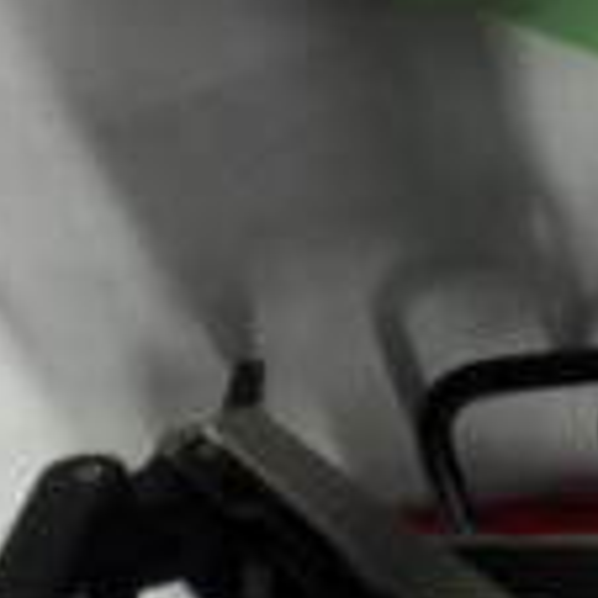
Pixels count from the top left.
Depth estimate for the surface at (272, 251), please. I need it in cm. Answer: 16.2 cm, roughly.
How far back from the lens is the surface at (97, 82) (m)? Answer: Somewhere near 0.146 m.
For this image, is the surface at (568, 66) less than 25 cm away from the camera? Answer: yes
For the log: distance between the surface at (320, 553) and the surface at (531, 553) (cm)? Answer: The distance is about 2.9 cm.
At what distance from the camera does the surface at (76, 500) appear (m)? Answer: That's 0.094 m.
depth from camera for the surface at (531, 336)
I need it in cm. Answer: Roughly 17.3 cm from the viewpoint.
